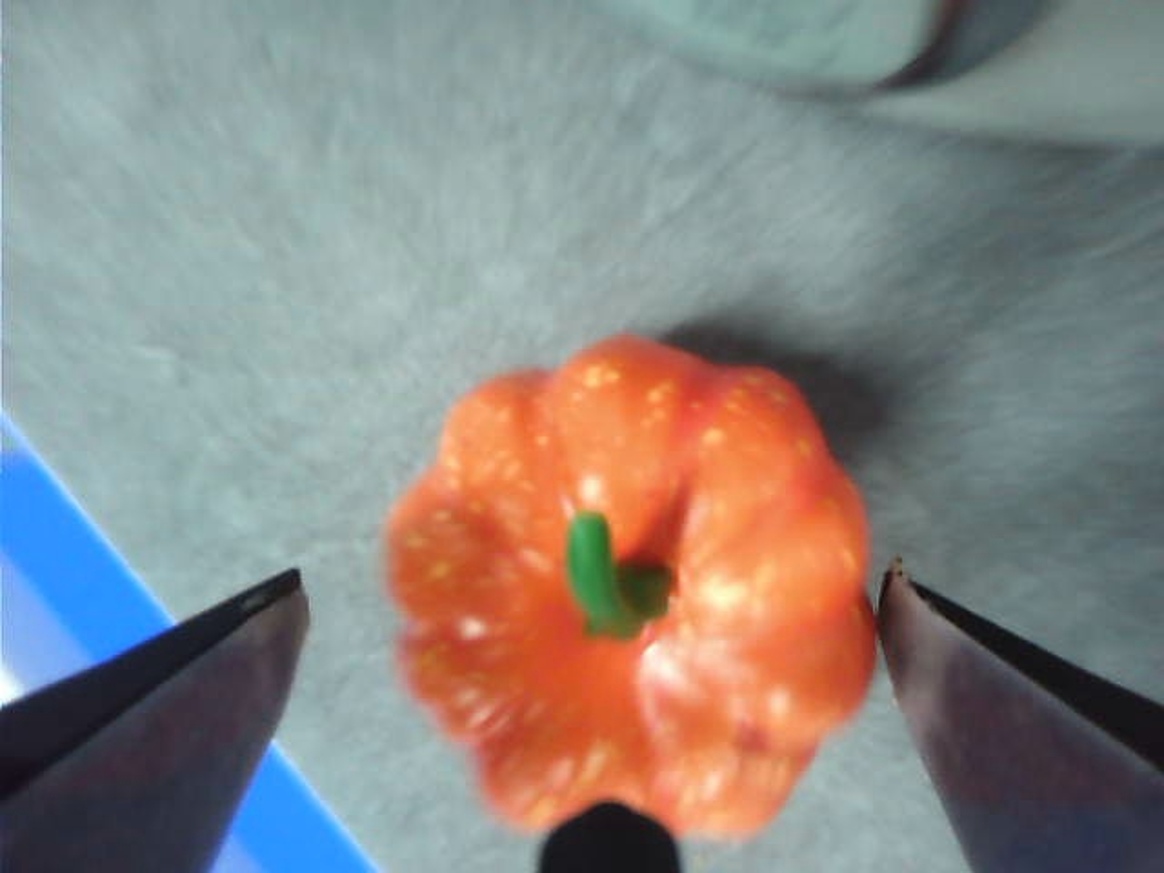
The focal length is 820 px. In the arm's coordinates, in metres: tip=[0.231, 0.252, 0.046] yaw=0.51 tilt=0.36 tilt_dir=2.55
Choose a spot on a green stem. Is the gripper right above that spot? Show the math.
Green stem: pixel (604, 577)
Going straight down, the gripper lands at: (595, 592)
Error right in the picture ~ 0.006 m
Error up in the picture ~ 0.008 m
Picture right, in the arm's axes = (cos(yaw), sin(yaw)) = (cos(0.51), sin(0.51)) = (0.873, 0.488)
Picture up, in the arm's axes = (-sin(yaw), cos(yaw)) = (-0.488, 0.873)
Move = error right * picture right + error up * picture up = 0.006 * (0.873, 0.488) + 0.008 * (-0.488, 0.873) = (0.001, 0.010) m
Target = tip + move = (0.231, 0.252) + (0.001, 0.010) = (0.232, 0.262) m
Length of the move = sqrt(0.001**2 + 0.010**2) = 0.010 m
Lined up (within 0.02 m)? 0.010 < 0.02, so yes
